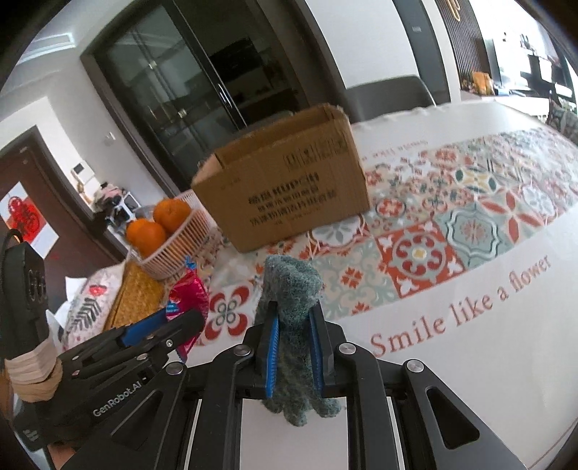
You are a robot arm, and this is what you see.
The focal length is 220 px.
In this picture, how far from the camera is pixel 289,440? approx. 161 millimetres
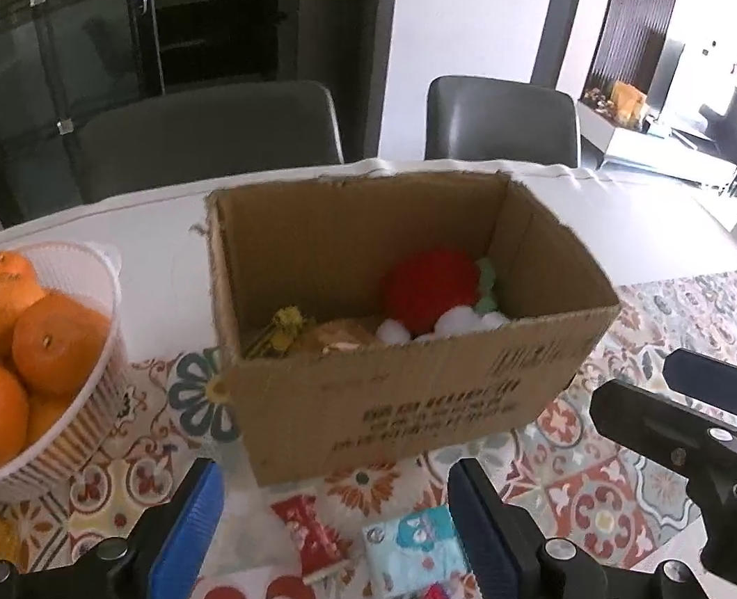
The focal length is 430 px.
In this picture, how far from the camera is pixel 604,287? approx. 245 millimetres
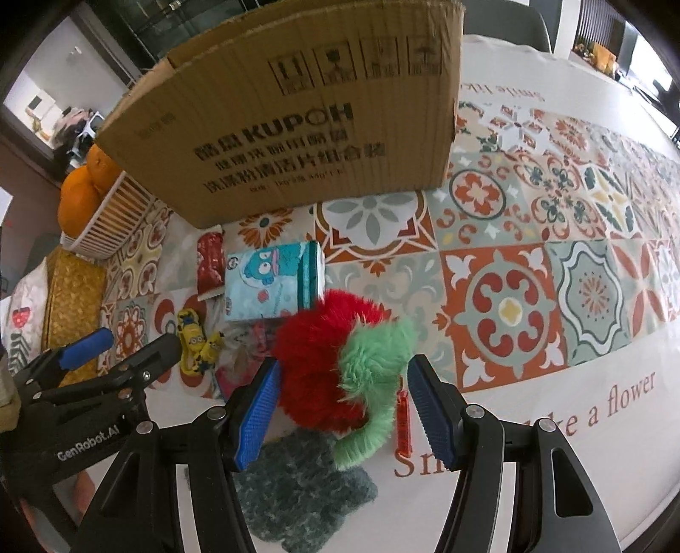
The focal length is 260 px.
In this picture, how far from the camera is pixel 448,249? approx. 177 millimetres
